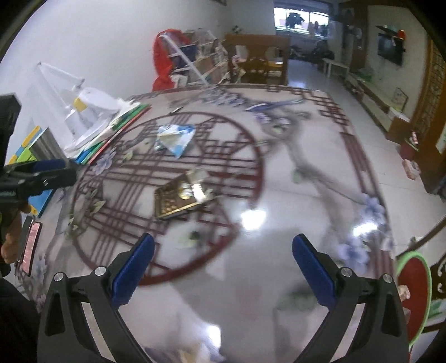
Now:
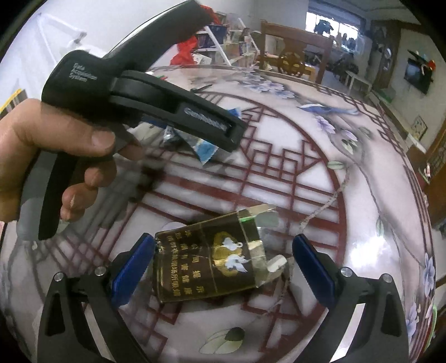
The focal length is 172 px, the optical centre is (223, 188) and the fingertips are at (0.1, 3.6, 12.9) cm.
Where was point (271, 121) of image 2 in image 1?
[220, 126]
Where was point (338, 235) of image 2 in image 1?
[255, 182]
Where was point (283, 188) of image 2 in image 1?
[221, 162]
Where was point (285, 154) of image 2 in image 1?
[225, 144]
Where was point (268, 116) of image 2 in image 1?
[218, 122]
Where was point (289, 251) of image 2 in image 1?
[223, 192]
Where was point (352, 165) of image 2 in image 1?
[277, 141]
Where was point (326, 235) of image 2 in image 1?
[247, 182]
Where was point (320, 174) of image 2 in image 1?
[248, 151]
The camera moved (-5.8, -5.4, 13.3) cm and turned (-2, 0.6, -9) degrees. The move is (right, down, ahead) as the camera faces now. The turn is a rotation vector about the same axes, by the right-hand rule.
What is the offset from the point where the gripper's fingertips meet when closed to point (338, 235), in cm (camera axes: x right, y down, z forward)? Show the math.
Same point in image 1: (255, 182)
Lens distortion: too large to triangulate
Depth ~ 12.8 cm
Right of the camera ~ 10.6 cm
Down from the camera ~ 4.4 cm
Offset = (right, down, depth) - fingertips = (10.6, 4.4, 12.8) - (0.1, 3.6, 12.9) = (10.5, 0.8, -0.1) cm
Between the fingers? no
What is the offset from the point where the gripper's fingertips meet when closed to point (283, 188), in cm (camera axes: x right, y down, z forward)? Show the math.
Same point in image 1: (221, 162)
Lens distortion: small
Corrected for the turn = (221, 162) rotated by (2, -0.6, 9) degrees = (224, 156)
Shift in x = 224 - 283 = -59 px
Pixels from centre = 224 - 223 = 1 px
Depth = (focal length * move right - pixels from centre * move ahead) / shift = (172 * (-5.8) - 1 * 13.3) / (-59) = (-997.6 - 13.3) / (-59) = -1010.9 / (-59) = 17.1 cm
Right of the camera ~ 6.2 cm
Down from the camera ~ 0.0 cm
Offset = (right, down, depth) - fingertips = (6.2, 0.0, 17.1) - (0.1, 3.6, 12.9) = (6.1, -3.6, 4.2) cm
Between the fingers? no
